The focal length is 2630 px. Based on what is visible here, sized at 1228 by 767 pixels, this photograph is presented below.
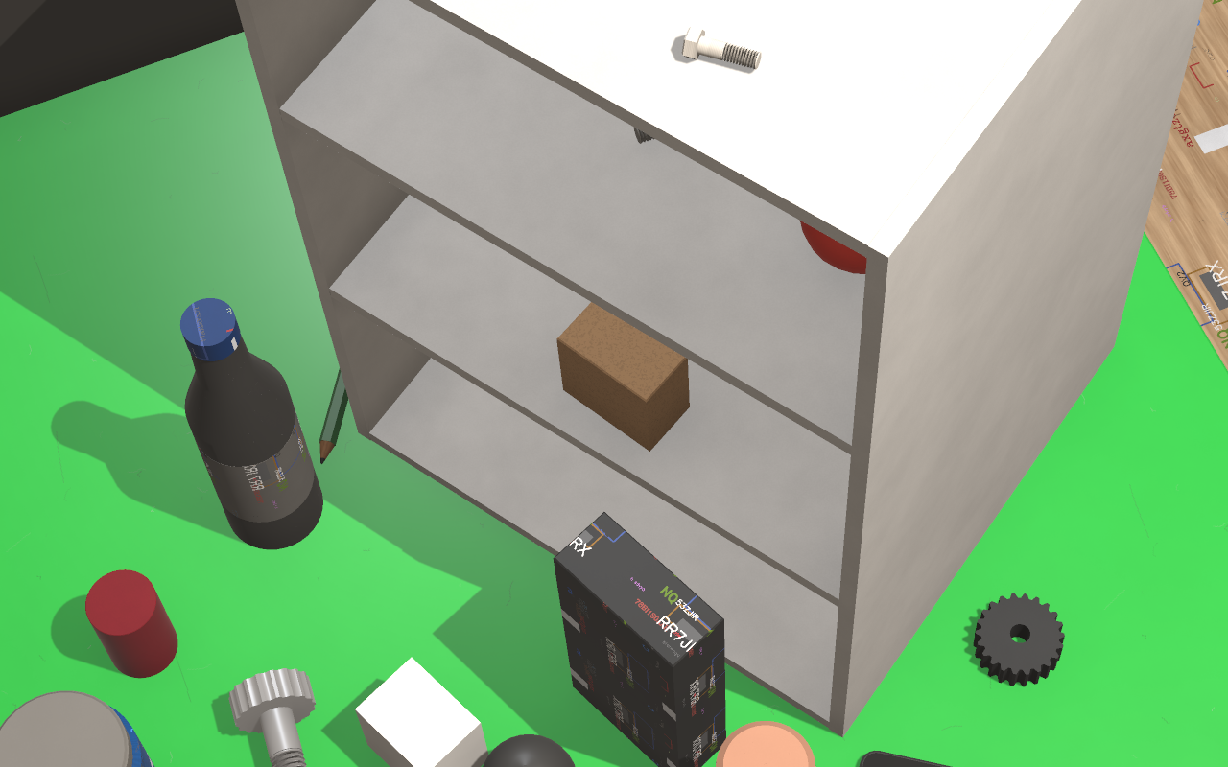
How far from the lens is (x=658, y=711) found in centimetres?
144.4

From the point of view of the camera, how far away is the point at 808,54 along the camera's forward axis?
1.10 meters

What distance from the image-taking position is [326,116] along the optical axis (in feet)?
4.30

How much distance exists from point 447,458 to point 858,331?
44.3 centimetres

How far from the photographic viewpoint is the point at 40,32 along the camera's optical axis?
5.613ft

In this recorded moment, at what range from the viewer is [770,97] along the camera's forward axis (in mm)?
1091

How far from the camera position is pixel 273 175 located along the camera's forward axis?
5.695ft

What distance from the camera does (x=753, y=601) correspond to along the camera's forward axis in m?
1.57

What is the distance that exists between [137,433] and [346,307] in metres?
0.22

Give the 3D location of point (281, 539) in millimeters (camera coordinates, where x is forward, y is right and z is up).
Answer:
(1596, -202, -95)

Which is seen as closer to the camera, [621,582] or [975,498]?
[621,582]

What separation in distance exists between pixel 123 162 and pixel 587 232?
572 millimetres

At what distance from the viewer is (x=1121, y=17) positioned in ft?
3.90

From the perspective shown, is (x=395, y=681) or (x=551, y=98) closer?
(x=551, y=98)

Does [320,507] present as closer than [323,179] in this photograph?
No

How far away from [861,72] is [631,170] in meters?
0.22

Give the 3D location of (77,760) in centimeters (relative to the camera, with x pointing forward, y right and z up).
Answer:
(142.4, -29.1, -20.5)
